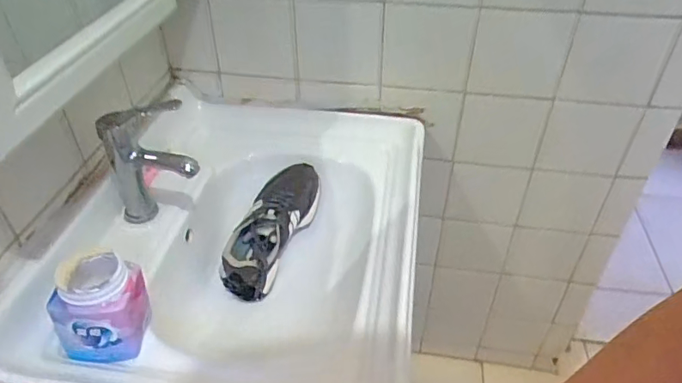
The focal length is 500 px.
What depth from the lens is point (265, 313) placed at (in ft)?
2.609

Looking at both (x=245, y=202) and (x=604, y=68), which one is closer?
(x=604, y=68)

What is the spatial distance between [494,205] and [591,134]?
0.790 ft

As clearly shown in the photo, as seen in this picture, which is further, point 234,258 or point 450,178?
point 450,178

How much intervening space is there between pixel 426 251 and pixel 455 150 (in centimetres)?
27.8

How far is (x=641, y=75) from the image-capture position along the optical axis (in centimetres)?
83.3

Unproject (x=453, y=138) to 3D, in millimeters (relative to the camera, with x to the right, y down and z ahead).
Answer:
(222, -104, 983)

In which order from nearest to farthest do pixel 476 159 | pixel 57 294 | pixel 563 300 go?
pixel 57 294
pixel 476 159
pixel 563 300

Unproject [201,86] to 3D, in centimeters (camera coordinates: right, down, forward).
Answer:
(-29.9, -22.5, 107.1)

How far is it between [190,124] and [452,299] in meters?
0.772

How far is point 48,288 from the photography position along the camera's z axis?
0.648 m

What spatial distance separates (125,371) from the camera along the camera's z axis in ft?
1.924

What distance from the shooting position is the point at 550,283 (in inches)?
47.55

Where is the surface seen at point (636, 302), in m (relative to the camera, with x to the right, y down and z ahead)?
(1.022, 0.385, 1.731)

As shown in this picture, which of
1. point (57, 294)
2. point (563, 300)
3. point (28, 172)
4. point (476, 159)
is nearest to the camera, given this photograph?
point (57, 294)

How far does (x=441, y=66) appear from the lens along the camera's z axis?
83.3cm

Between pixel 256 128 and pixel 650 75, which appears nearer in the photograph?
pixel 650 75

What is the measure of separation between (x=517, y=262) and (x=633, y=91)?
478 millimetres

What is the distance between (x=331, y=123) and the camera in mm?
1006

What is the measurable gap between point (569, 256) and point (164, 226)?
34.10 inches

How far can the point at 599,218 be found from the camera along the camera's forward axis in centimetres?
104.0

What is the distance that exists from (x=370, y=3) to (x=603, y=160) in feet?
1.725

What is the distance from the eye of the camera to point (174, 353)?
631mm
